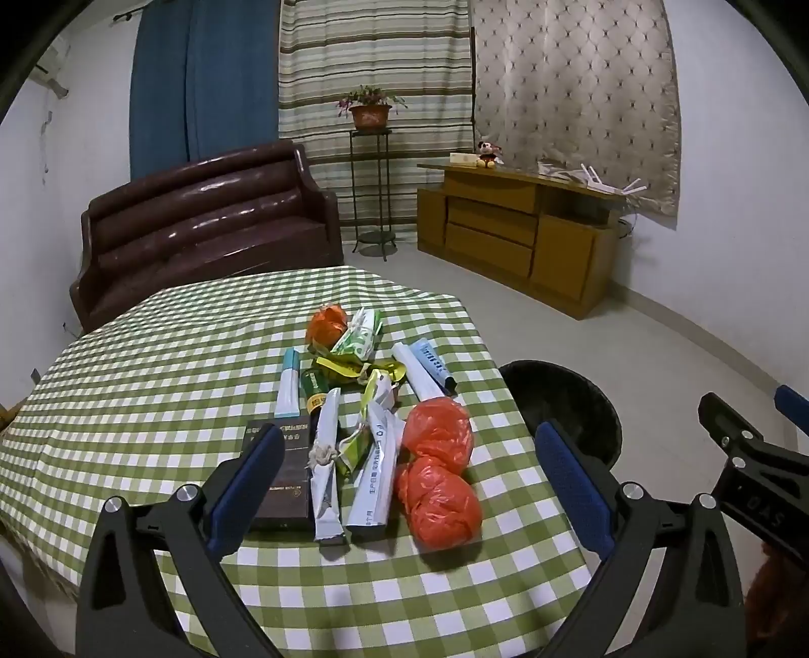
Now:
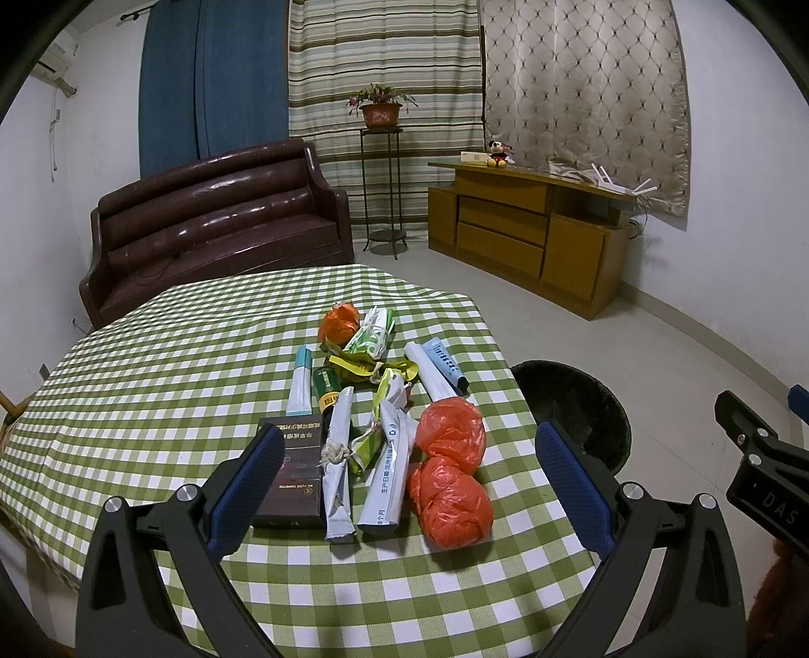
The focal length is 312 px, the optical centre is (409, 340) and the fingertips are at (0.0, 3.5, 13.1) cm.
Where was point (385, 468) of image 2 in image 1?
[372, 469]
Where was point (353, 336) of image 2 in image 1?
[341, 338]
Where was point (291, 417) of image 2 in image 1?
[279, 419]
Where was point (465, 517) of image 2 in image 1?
[453, 517]
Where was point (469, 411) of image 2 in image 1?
[456, 411]
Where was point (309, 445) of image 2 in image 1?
[297, 446]
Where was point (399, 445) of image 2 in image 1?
[386, 445]
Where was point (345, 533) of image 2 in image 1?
[334, 535]
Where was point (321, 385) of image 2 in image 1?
[308, 387]
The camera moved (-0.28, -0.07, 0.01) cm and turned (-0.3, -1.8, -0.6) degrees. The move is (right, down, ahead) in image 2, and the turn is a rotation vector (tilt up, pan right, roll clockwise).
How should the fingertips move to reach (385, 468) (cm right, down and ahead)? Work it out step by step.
Match in image 1: (372, 469)
Lens distortion: small
Without the rotation = (372, 469) rotated by (0.3, 1.8, 0.6) degrees = (381, 466)
Disparity in x = 381 - 385 = -4 px, too small to triangulate
Estimated depth: about 17.5 cm
Right of the camera: about -1.5 cm
Down from the camera: about 7.6 cm
From the fingertips = (right, down, depth) - fingertips = (-1.5, 7.6, 17.5) - (0.0, 3.5, 13.1) = (-1.5, 4.1, 4.4) cm
Between the fingers? no
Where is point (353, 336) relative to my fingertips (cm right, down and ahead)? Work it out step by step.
Match in image 1: (341, 338)
Lens distortion: small
Without the rotation = (341, 338) rotated by (0.3, 1.8, 0.6) degrees = (351, 336)
Disparity in x = 351 - 353 = -2 px, too small to triangulate
Estimated depth: about 30.2 cm
Right of the camera = (x - centre x) * depth / focal length = (353 - 409) * 30.2 / 312 = -5.4 cm
Down from the camera = (y - centre y) * depth / focal length = (336 - 340) * 30.2 / 312 = -0.4 cm
From the fingertips = (right, down, depth) - fingertips = (-5.4, -0.4, 30.2) - (0.0, 3.5, 13.1) = (-5.4, -3.9, 17.1) cm
Between the fingers? no
